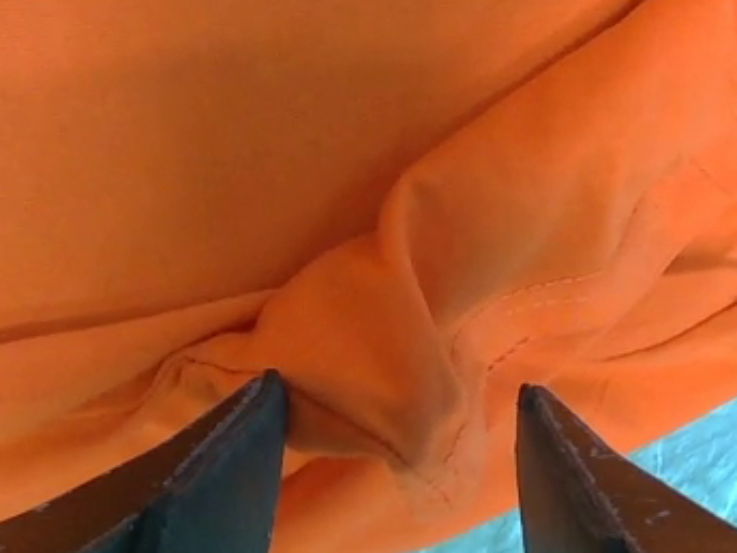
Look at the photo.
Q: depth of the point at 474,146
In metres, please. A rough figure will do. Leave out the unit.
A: 0.17
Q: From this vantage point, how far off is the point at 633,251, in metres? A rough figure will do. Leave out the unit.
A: 0.20
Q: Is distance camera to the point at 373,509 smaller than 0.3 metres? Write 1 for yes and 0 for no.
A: 1
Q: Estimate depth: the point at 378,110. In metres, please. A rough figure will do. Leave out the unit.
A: 0.17
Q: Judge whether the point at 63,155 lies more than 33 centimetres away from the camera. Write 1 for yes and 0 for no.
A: 0
